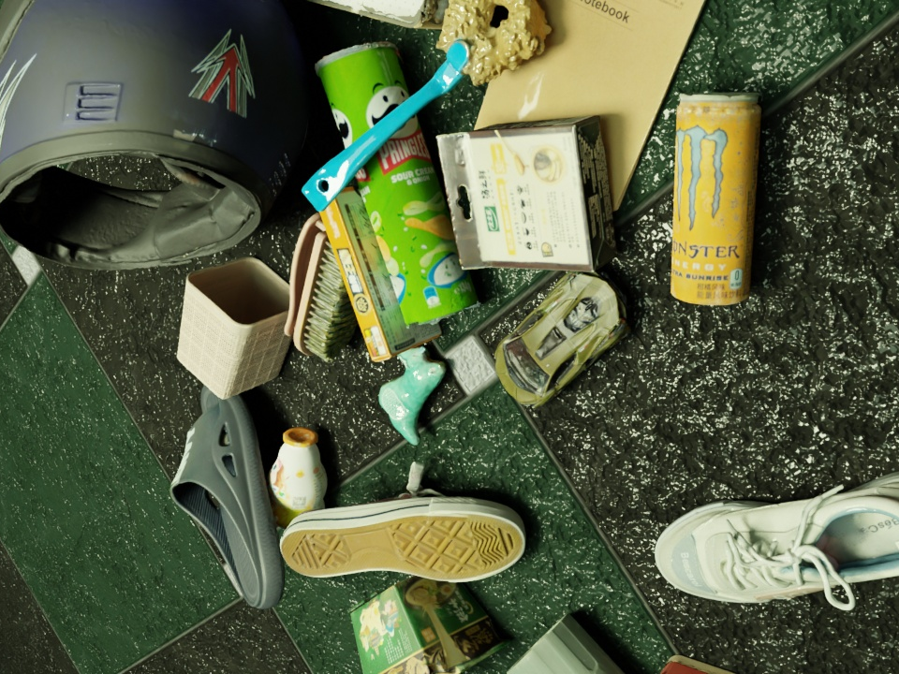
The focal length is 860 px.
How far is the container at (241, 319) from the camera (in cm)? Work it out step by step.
Edges: (234, 260), (234, 395)
Real size across the line of sight ≈ 14.0 cm
Size in pixels = 395 − 260 = 135 px
Depth = focal length × real size ÷ size in pixels = 860 × 14.0 ÷ 135 = 89.2 cm
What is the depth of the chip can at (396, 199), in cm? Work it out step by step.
Edges: (351, 46), (445, 317)
Real size across the line of sight ≈ 24.8 cm
Size in pixels = √((445 − 351)² + (317 − 46)²) = 287 px
Depth = focal length × real size ÷ size in pixels = 860 × 24.8 ÷ 287 = 74.3 cm
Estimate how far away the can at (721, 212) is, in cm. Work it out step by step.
Edges: (720, 94), (712, 306)
Real size across the line of sight ≈ 15.1 cm
Size in pixels = √((720 − 712)² + (306 − 94)²) = 212 px
Depth = focal length × real size ÷ size in pixels = 860 × 15.1 ÷ 212 = 61.3 cm
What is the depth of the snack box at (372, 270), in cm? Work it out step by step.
Edges: (338, 195), (414, 347)
Real size across the line of sight ≈ 15.4 cm
Size in pixels = √((414 − 338)² + (347 − 195)²) = 170 px
Depth = focal length × real size ÷ size in pixels = 860 × 15.4 ÷ 170 = 77.9 cm
